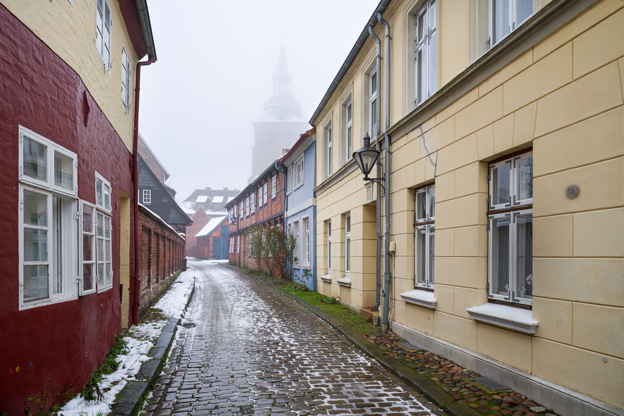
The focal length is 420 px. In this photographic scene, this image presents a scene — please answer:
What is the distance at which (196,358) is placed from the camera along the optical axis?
6441 millimetres

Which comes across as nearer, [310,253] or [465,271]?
[465,271]

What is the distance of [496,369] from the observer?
4828 mm

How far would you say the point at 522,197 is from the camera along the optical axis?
481 cm

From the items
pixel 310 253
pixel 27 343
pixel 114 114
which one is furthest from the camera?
pixel 310 253

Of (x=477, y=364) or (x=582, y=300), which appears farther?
(x=477, y=364)

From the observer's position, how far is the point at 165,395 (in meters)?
4.86

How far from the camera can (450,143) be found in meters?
6.07

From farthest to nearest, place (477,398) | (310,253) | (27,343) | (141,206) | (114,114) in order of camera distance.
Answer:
(310,253) → (141,206) → (114,114) → (477,398) → (27,343)

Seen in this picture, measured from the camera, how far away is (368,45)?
9719 millimetres

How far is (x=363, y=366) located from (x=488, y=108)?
12.6 ft

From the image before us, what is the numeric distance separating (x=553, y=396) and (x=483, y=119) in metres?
3.19

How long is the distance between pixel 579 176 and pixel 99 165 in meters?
5.54

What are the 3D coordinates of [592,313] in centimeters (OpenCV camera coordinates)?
(240, 90, 361)

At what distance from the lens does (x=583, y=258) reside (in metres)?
3.74

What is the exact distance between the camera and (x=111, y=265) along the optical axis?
631 cm

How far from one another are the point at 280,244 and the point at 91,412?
14395 mm

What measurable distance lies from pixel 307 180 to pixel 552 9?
12068 mm

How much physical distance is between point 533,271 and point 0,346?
15.3 feet

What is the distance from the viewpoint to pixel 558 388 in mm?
3896

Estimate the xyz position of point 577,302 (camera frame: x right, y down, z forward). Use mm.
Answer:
(2374, 843, 3777)

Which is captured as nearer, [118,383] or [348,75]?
[118,383]

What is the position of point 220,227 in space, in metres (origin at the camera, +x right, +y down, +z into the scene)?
(-12.45, 2.66, 57.69)
